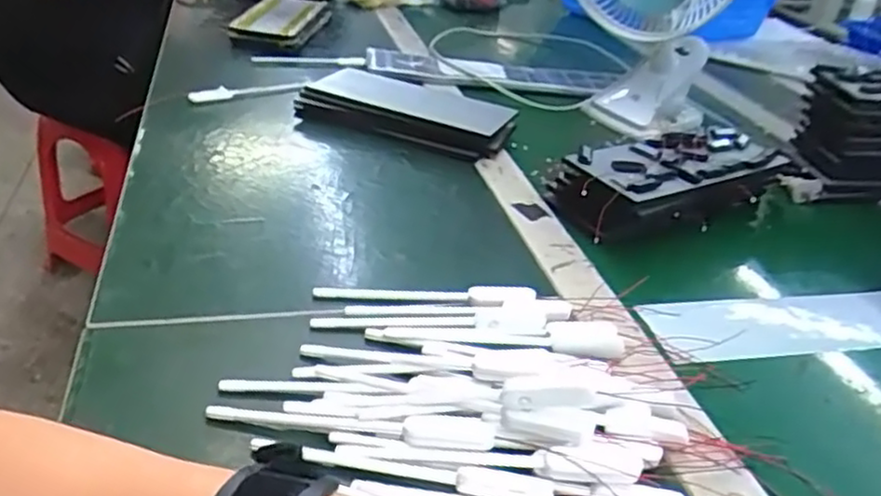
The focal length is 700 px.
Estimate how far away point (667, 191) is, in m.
0.575
